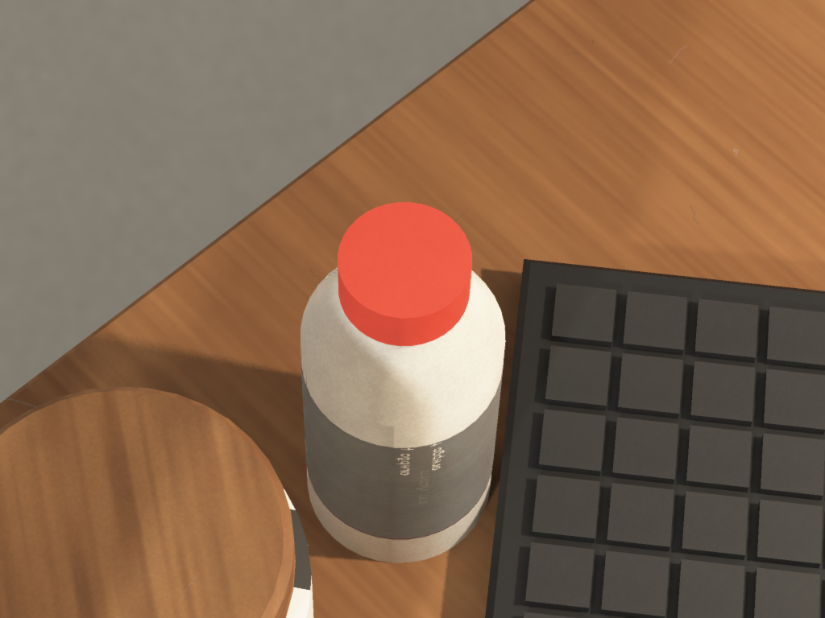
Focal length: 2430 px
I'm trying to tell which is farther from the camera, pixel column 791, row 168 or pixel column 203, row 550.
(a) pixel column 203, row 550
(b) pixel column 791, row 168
b
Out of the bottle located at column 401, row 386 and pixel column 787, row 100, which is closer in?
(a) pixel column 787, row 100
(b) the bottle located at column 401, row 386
b
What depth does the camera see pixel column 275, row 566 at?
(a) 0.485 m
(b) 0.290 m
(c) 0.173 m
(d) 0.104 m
a
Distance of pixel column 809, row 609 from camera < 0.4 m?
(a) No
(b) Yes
a
